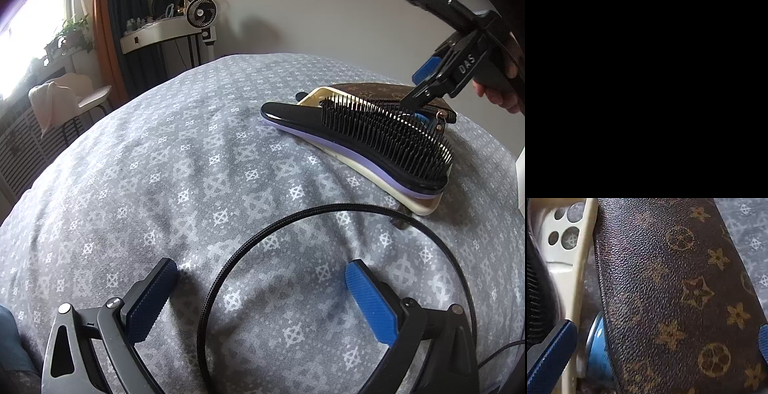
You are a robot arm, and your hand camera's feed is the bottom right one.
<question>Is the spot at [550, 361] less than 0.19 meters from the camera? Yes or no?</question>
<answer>Yes.</answer>
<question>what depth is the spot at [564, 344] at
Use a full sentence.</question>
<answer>From the viewpoint of this photo, the spot at [564, 344] is 0.105 meters away.</answer>
